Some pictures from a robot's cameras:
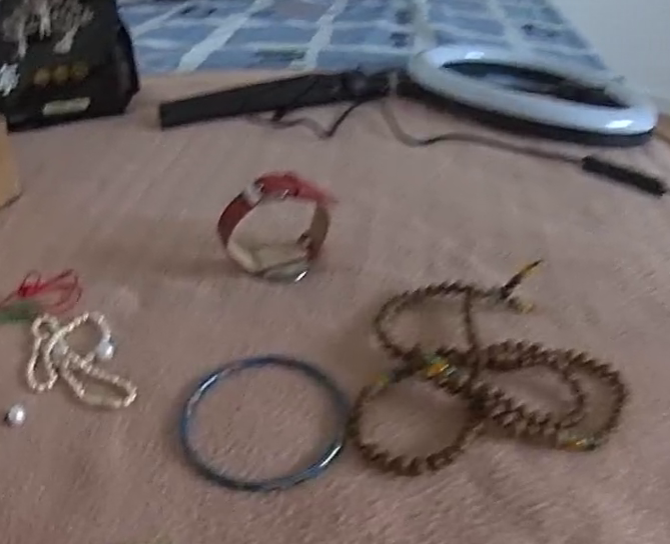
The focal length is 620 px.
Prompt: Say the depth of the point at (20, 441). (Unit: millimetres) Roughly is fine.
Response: 241

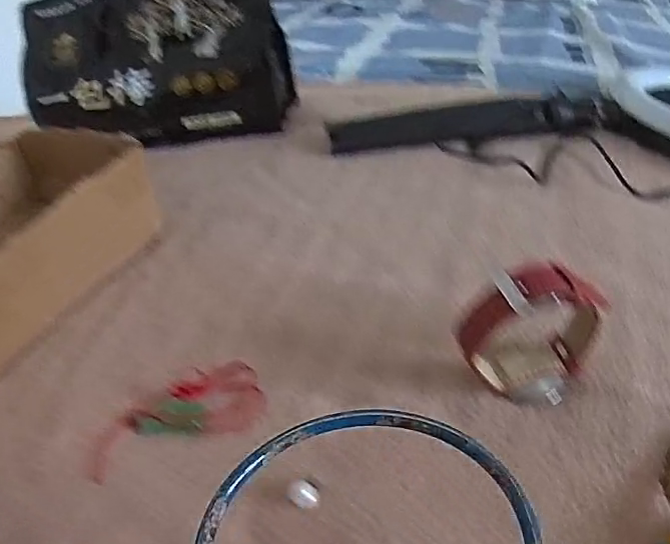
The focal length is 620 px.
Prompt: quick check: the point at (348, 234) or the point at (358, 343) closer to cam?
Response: point at (358, 343)

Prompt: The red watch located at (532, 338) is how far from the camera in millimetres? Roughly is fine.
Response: 268

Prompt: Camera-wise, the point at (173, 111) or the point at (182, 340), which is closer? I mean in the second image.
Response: point at (182, 340)

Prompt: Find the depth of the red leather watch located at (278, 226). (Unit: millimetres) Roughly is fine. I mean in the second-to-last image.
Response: 375

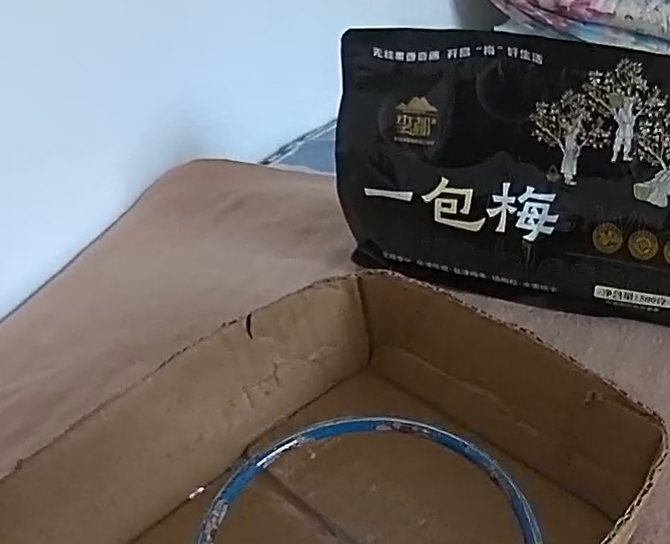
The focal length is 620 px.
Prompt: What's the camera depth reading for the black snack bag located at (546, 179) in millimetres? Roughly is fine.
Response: 318

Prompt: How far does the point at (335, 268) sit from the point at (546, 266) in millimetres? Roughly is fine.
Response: 138

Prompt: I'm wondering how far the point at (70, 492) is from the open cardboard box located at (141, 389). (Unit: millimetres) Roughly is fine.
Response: 52

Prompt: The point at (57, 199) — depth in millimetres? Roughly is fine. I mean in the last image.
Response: 472

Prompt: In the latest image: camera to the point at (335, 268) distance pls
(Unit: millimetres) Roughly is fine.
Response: 403

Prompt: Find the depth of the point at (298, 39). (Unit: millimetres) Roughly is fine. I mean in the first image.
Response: 822

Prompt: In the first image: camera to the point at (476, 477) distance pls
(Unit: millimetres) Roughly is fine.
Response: 227

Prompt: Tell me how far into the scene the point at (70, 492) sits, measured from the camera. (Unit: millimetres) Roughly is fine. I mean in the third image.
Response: 220

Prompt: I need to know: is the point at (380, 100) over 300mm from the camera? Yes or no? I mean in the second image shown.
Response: yes

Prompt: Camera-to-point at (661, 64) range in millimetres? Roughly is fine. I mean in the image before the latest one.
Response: 672

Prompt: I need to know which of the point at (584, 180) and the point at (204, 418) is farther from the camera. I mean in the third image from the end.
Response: point at (584, 180)

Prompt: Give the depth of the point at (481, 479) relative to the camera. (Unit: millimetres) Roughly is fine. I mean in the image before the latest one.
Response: 209

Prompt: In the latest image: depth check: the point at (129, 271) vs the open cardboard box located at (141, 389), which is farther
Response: point at (129, 271)

